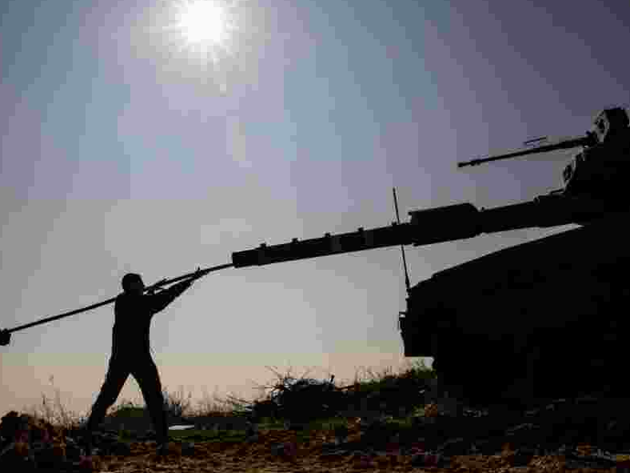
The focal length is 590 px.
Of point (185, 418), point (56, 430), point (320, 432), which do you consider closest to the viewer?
point (56, 430)

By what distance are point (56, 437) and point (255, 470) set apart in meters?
2.83

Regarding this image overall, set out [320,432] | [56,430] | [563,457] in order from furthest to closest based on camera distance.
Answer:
[320,432]
[563,457]
[56,430]

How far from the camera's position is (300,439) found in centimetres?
784

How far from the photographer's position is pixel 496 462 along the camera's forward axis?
19.0 ft

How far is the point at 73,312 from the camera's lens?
353 inches

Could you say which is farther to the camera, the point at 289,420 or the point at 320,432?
the point at 289,420

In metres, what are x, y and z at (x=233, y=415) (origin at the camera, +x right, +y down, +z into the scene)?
(-1.75, 3.82, 12.45)

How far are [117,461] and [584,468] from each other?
479 centimetres

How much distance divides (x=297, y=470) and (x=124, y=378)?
2.89 meters

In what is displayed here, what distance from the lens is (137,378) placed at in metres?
7.61

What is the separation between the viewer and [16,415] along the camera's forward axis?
4.12 metres

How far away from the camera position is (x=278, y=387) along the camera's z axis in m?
11.6

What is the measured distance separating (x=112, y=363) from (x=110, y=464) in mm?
1626

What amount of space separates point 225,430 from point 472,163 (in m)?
7.54

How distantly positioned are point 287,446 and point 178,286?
2666 millimetres

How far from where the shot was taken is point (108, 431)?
351 inches

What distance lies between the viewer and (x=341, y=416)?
10.2 metres

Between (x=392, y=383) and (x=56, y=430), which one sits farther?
(x=392, y=383)

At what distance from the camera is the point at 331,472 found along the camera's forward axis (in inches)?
232

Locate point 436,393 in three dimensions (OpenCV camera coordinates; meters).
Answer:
(2.19, 2.86, 10.82)

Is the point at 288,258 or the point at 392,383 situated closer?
the point at 288,258

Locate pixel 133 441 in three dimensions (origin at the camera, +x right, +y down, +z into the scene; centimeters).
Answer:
(-262, 296, 835)
